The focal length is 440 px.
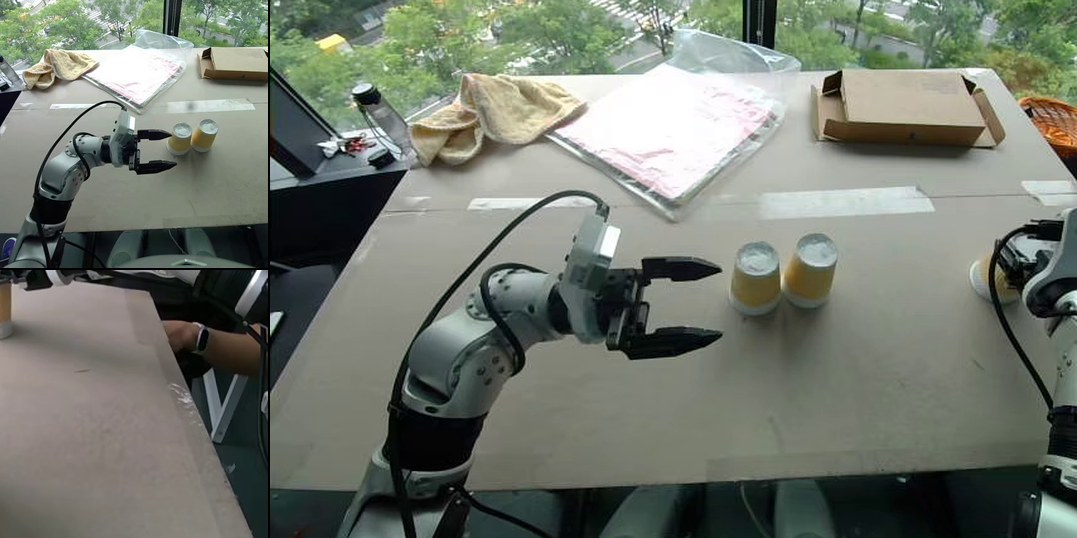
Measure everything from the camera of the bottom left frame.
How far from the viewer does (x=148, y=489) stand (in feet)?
1.014

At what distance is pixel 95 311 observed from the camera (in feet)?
1.934

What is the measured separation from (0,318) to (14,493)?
9.14 inches

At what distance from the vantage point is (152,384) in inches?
17.48

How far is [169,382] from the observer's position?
457 millimetres

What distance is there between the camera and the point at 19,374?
40.3cm

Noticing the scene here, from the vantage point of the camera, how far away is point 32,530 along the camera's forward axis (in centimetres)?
25.3

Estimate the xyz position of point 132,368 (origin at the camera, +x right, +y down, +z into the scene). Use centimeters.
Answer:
(-0.3, -3.8, 46.7)

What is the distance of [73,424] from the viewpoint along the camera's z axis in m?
0.355

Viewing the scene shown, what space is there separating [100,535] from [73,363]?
0.221 m

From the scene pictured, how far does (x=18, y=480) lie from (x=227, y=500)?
0.145 m

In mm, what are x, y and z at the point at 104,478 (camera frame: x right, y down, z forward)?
(-21, 52, 308)

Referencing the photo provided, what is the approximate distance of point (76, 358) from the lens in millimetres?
456

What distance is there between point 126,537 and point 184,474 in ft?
0.269

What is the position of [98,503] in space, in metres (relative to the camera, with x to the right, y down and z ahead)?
(-0.024, 0.064, 0.286)

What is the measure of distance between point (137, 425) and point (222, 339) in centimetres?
45.3

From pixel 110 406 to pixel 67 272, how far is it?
0.442ft

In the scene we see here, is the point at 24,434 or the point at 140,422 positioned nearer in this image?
the point at 24,434

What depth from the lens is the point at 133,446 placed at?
1.143 feet
